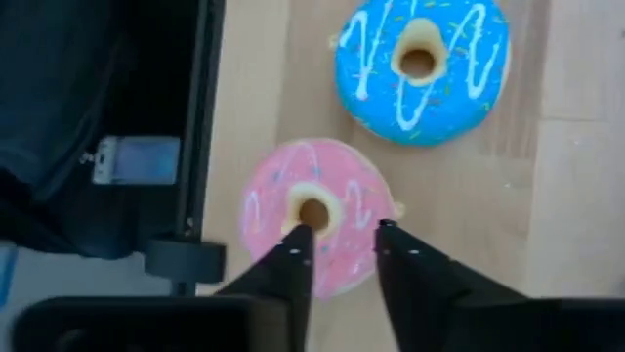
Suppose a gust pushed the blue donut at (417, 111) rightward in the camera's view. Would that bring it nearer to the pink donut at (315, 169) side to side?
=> no
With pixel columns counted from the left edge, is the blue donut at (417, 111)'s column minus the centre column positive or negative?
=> positive
